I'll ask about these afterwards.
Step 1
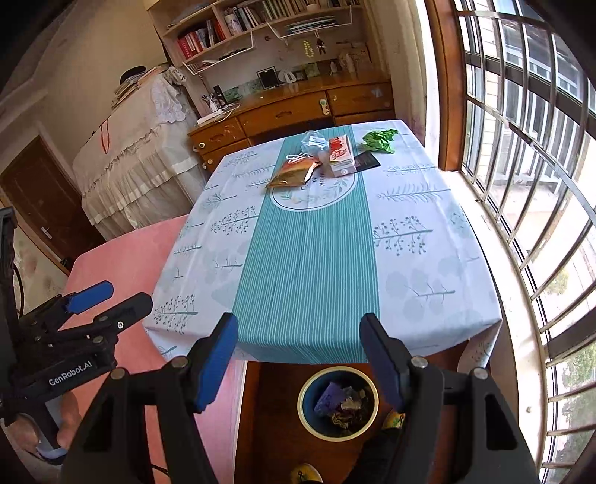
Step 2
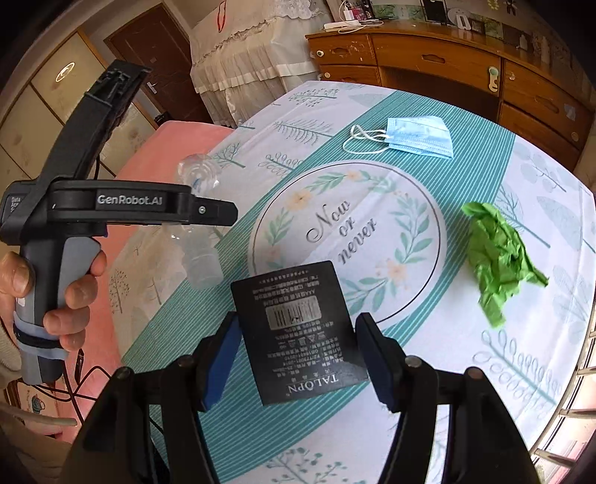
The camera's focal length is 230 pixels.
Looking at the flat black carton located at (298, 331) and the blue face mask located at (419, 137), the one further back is the blue face mask.
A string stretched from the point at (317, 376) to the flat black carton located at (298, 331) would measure 1 inch.
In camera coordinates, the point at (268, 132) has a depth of 14 inches.
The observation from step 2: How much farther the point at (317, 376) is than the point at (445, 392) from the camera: 2 inches.
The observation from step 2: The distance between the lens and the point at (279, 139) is 14 inches.
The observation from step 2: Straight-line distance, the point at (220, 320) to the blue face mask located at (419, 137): 12 inches.
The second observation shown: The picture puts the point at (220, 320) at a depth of 9 inches.
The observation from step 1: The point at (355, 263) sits 14 inches from the camera.
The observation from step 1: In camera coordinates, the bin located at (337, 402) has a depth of 27 inches.
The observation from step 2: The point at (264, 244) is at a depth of 10 inches.
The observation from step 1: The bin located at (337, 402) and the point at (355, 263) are 24 inches apart.
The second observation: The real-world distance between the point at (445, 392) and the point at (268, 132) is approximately 17 inches.
